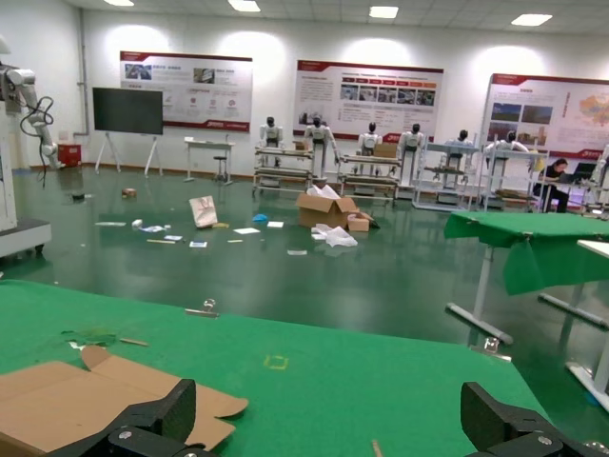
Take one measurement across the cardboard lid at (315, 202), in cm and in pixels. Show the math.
Physical size ≈ 44.1 cm
Endpoints: (297, 199), (331, 206)
Size in the image = √((331 − 297)² + (206 − 199)²) = 35 px
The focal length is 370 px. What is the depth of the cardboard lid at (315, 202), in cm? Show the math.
Depth = focal length × physical size / size in the image = 370 × 44.1 / 35 = 466.2 cm
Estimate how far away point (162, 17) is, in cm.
720.8
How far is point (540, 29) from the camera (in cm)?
649.0
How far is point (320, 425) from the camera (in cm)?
52.6
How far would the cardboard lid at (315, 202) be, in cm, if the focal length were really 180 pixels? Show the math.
Depth = focal length × physical size / size in the image = 180 × 44.1 / 35 = 226.8 cm
